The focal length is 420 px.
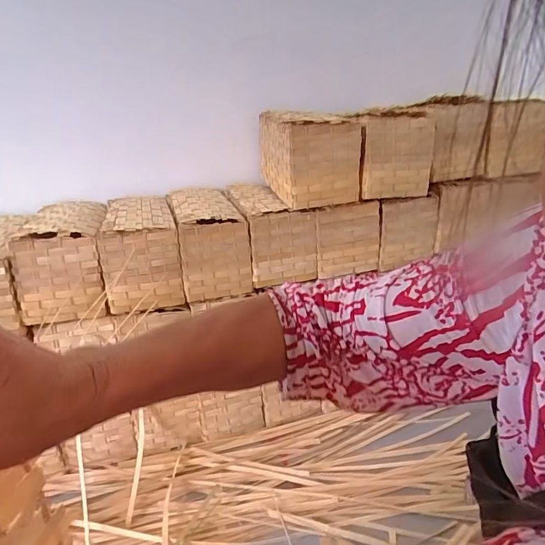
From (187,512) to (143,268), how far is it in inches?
23.48

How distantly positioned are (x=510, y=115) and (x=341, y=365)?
107.9cm

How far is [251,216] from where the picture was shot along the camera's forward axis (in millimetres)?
1061

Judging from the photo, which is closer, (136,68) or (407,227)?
(136,68)

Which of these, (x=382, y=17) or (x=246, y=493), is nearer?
(x=246, y=493)

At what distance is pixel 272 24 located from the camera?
99.7 centimetres

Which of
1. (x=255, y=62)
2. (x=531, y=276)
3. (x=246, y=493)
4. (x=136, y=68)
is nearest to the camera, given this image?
(x=531, y=276)

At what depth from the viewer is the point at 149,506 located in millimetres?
1017

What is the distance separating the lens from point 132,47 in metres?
0.82

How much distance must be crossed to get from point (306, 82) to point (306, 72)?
50 mm

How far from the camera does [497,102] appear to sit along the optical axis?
3.595ft

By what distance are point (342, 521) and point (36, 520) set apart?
828mm

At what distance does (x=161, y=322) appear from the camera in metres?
1.09

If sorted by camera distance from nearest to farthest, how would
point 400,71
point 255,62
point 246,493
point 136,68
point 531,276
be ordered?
point 531,276 < point 136,68 < point 246,493 < point 255,62 < point 400,71

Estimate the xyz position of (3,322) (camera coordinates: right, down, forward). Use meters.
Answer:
(-0.623, 0.116, 0.961)

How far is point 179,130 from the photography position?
129.1cm

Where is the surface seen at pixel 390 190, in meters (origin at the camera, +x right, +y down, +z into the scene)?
(0.307, -0.214, 1.078)

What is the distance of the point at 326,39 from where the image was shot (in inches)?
47.17

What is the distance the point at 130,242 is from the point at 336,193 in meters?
0.52

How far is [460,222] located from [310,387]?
100.9cm

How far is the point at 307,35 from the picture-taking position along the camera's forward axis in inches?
45.14

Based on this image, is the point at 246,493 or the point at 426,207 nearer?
the point at 246,493

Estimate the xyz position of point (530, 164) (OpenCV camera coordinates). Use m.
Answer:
(0.729, -0.304, 1.174)
